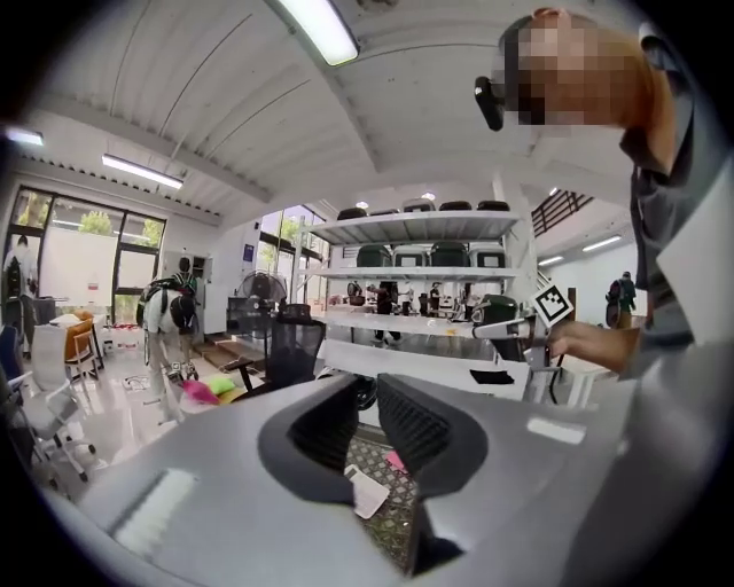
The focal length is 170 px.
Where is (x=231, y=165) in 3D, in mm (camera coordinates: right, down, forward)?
(-1891, -1729, 1655)

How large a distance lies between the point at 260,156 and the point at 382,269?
7.123 feet

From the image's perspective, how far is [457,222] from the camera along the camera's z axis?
1250 mm

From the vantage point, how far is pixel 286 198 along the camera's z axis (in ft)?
8.063

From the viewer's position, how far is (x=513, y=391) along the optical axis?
93.6 cm

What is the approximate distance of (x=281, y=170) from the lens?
196.9 centimetres

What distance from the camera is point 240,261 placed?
3835 millimetres

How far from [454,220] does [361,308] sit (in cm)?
227.0

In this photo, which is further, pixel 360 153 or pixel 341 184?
pixel 341 184

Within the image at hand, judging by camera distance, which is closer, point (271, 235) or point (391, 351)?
point (391, 351)

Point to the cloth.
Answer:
[397,461]

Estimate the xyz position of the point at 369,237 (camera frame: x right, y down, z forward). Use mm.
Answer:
(2, -596, 1845)

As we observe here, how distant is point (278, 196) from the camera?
98.30 inches

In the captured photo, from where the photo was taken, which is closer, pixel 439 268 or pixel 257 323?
pixel 439 268

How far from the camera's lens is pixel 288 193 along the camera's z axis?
241.6cm

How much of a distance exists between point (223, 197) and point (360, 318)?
3.483 meters

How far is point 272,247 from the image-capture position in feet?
16.582

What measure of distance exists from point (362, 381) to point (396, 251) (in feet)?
4.152
